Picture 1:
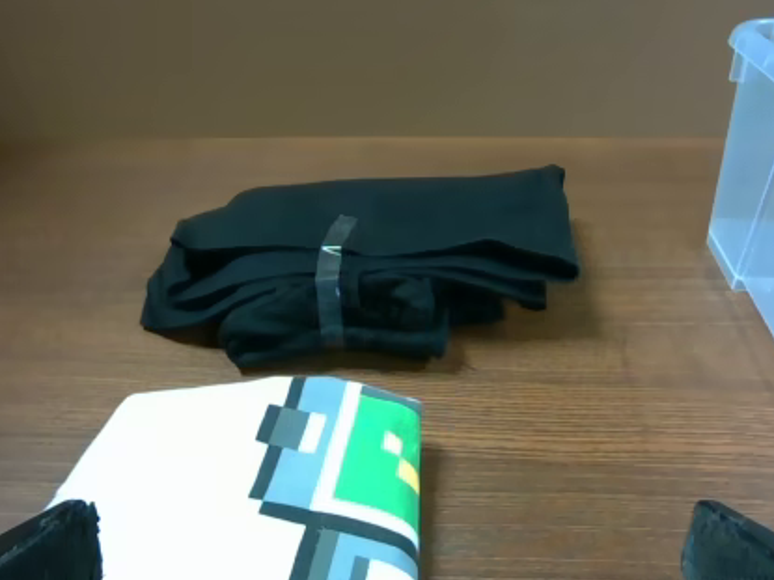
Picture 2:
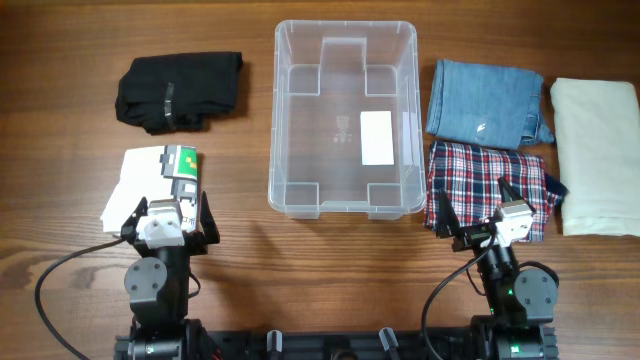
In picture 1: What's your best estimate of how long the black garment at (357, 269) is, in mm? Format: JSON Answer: {"estimate_mm": 257}
